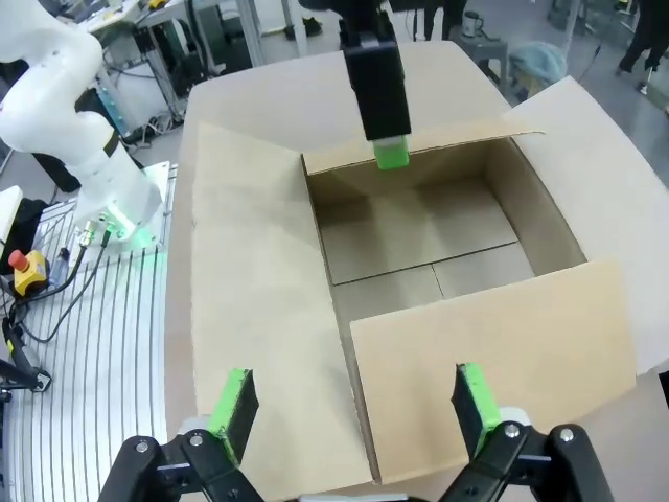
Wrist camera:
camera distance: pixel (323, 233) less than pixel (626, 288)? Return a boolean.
false
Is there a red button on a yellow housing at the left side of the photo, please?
Yes, there is a red button on a yellow housing at the left.
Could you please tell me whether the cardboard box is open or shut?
Open, with its flaps spread
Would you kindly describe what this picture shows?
A gripper with green-tipped fingers is above a cardboard box on a table, with a white robot arm standing to the left and a workspace in the background.
